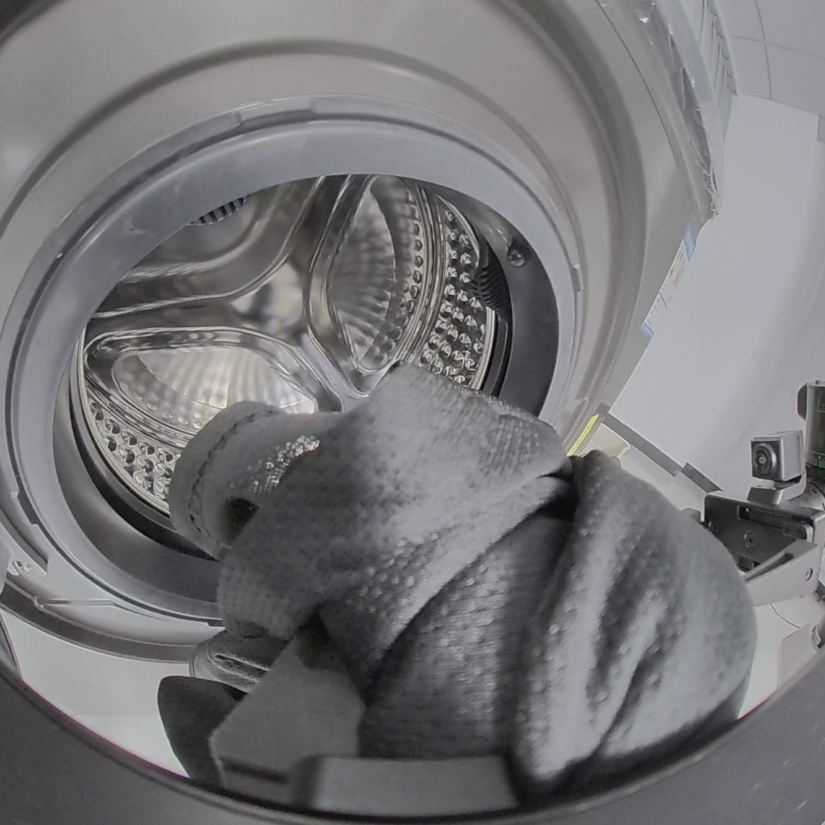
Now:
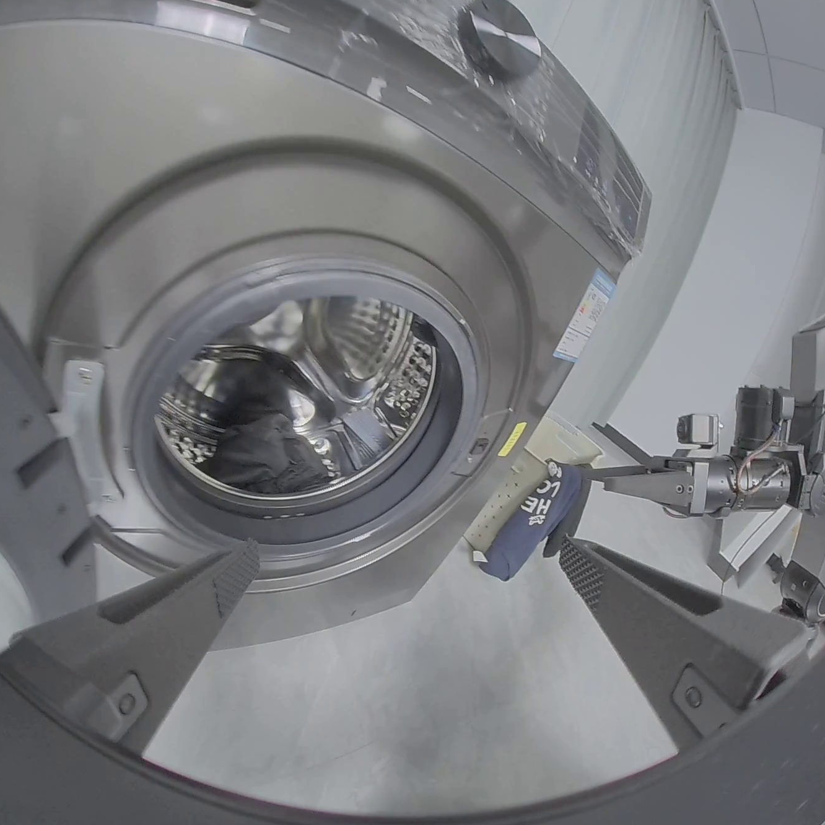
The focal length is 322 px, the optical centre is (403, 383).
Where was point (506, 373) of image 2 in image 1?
[595, 349]
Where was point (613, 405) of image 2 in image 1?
[616, 395]
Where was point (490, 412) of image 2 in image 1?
[568, 403]
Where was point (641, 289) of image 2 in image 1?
hidden
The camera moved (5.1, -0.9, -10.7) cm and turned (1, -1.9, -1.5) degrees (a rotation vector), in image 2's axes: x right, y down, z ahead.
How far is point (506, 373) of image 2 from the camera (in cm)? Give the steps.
Same point in image 1: (595, 349)
Lens distortion: too large to triangulate
Estimated depth ≈ 33.3 cm
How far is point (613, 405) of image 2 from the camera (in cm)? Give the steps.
Same point in image 1: (616, 395)
Lens distortion: too large to triangulate
Estimated depth ≈ 213.6 cm
